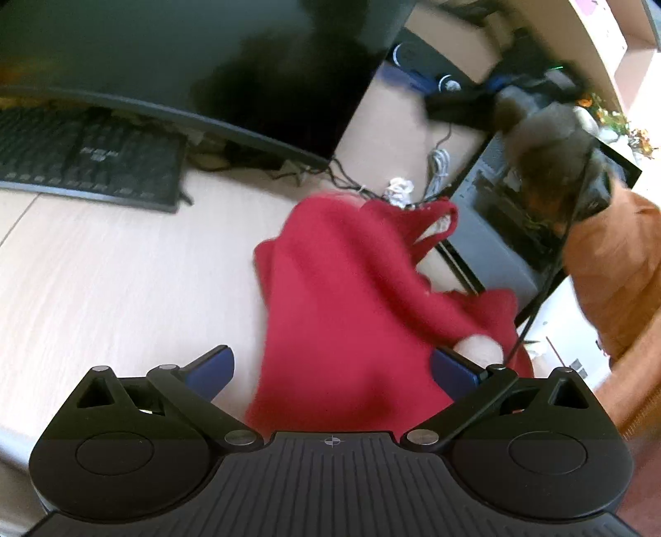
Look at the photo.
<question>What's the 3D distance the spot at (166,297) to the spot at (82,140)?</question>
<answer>Roughly 0.239 m</answer>
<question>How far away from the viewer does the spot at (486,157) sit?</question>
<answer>Roughly 0.611 m</answer>
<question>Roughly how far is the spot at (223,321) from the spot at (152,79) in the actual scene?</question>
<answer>Roughly 0.295 m</answer>
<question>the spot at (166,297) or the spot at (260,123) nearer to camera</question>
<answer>The spot at (166,297)</answer>
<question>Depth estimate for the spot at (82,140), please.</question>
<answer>Roughly 0.255 m</answer>
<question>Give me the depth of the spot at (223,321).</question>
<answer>Roughly 0.258 m</answer>
